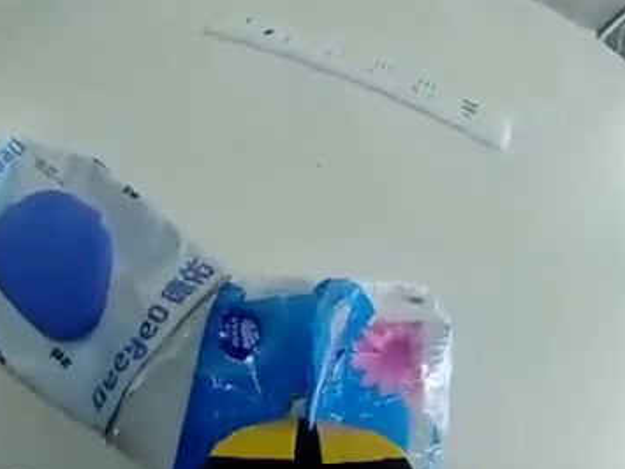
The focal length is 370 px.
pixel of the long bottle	Not in frame.
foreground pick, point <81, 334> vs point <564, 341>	Point <81, 334>.
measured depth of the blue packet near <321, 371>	109 millimeters.
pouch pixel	<64, 275>
